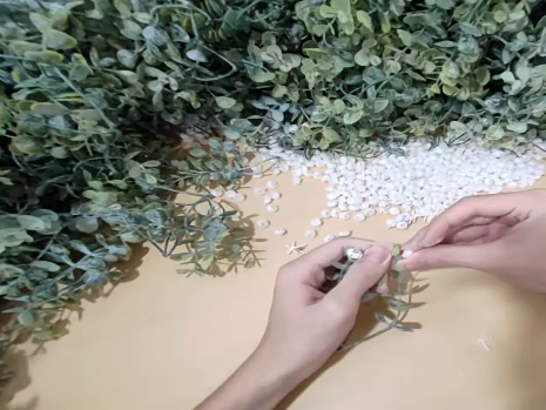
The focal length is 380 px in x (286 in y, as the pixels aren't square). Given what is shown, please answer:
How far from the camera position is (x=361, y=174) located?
345 mm

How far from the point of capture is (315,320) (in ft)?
0.712

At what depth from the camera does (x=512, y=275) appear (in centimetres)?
19.2

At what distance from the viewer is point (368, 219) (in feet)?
1.046

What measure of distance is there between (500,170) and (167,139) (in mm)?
324

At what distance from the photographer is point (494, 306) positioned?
23.9cm

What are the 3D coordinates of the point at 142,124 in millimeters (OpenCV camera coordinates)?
(-113, -97, 419)

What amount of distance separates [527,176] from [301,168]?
0.208 metres

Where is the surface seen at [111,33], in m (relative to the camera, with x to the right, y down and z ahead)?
(-0.106, -0.160, 0.334)

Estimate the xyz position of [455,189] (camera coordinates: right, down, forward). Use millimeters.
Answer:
(154, -20, 302)

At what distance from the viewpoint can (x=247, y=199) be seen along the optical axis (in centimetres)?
37.0

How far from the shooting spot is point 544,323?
0.221 metres

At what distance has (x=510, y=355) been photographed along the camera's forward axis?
0.218m

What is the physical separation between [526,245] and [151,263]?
0.298 meters

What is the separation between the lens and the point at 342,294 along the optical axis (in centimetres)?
21.8
